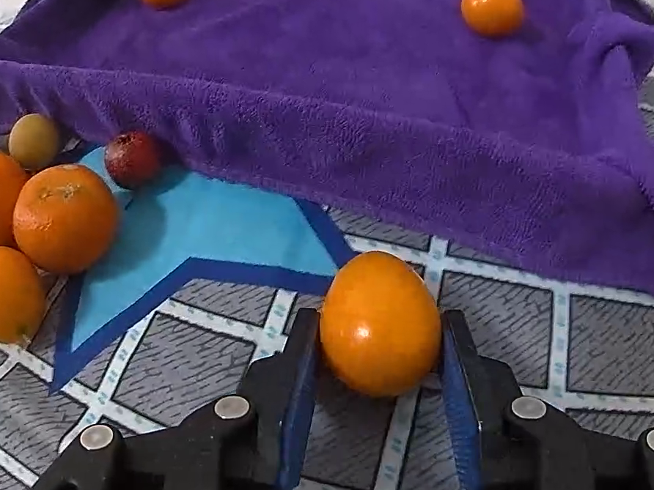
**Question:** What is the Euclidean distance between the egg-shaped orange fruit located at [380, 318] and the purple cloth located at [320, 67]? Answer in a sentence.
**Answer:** Going straight from the egg-shaped orange fruit located at [380, 318] to the purple cloth located at [320, 67] covers 138 mm.

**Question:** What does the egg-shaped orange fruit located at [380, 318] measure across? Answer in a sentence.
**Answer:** To fit around the egg-shaped orange fruit located at [380, 318], the fingers should spread 31 mm.

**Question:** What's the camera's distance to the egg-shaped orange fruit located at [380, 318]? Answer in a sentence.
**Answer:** The photo places the egg-shaped orange fruit located at [380, 318] at a depth of 101 mm.

